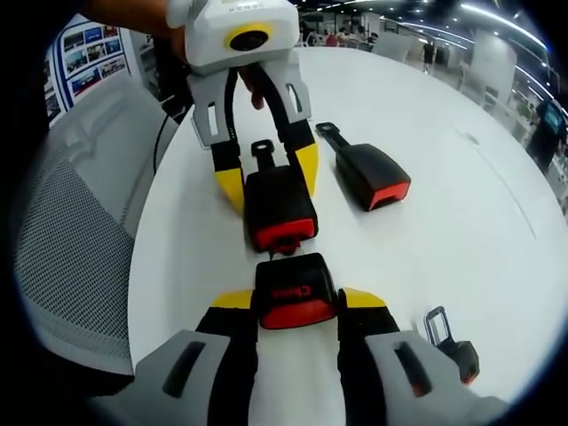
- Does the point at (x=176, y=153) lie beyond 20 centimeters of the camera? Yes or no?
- yes
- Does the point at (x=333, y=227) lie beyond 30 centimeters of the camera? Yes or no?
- no
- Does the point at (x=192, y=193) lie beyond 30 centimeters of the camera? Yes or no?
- no
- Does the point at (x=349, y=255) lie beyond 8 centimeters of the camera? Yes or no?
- yes
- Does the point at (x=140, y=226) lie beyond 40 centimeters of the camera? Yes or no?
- no
